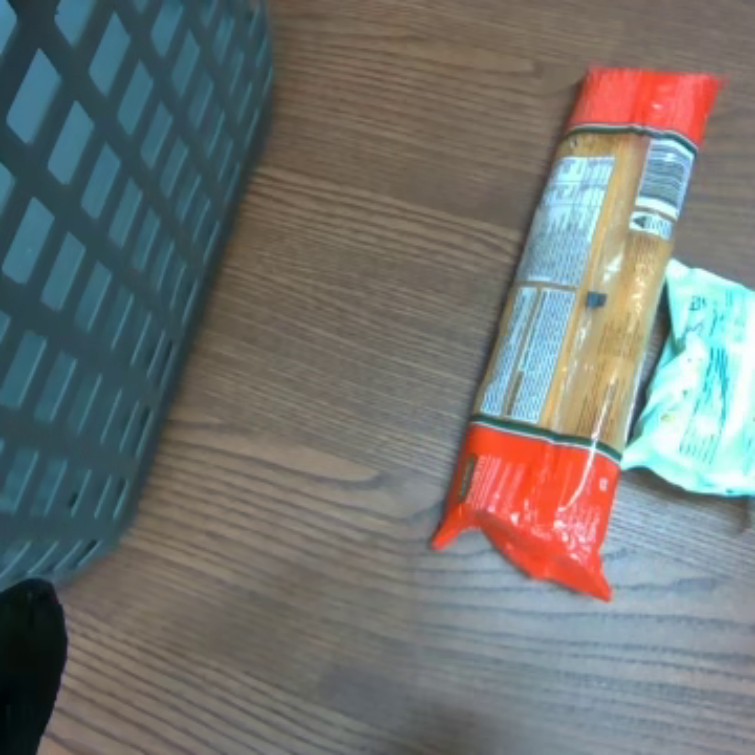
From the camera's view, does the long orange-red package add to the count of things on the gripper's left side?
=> no
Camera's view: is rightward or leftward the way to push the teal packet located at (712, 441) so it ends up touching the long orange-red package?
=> leftward
